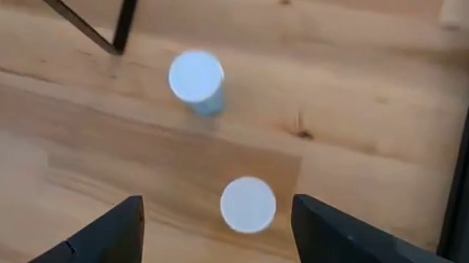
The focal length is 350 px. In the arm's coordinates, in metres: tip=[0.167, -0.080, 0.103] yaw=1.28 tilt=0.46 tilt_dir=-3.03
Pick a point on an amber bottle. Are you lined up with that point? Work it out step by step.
Amber bottle: at (249, 203)
Where the gripper would land: (236, 195)
Offset right in the picture ≈ 0.007 m
Offset up in the picture ≈ -0.004 m
Picture right, in the arm's axes = (cos(yaw), sin(yaw)) = (cos(1.28), sin(1.28)) = (0.287, 0.958)
Picture up, in the arm's axes = (-sin(yaw), cos(yaw)) = (-0.958, 0.287)
Move = offset right · picture right + offset up · picture up = 0.007 · (0.287, 0.958) + (-0.004) · (-0.958, 0.287) = (0.006, 0.006) m
Goal = tip + move = (0.167, -0.080) + (0.006, 0.006) = (0.173, -0.074) m
Distance to move = √(0.006² + 0.006²) = 0.008 m
Lined up (within 0.02 m)? 0.008 < 0.02, so yes
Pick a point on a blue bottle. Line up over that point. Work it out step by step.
Blue bottle: at (196, 77)
Where the gripper would land: (236, 195)
Offset right in the picture ≈ -0.019 m
Offset up in the picture ≈ 0.057 m
Picture right, in the arm's axes = (cos(yaw), sin(yaw)) = (cos(1.28), sin(1.28)) = (0.287, 0.958)
Picture up, in the arm's axes = (-sin(yaw), cos(yaw)) = (-0.958, 0.287)
Move = offset right · picture right + offset up · picture up = -0.019 · (0.287, 0.958) + 0.057 · (-0.958, 0.287) = (-0.060, -0.002) m
Goal = tip + move = (0.167, -0.080) + (-0.060, -0.002) = (0.107, -0.082) m
Distance to move = √((-0.060)² + (-0.002)²) = 0.060 m
Lined up to begin with (within 0.02 m)? 0.060 ≥ 0.02, so no
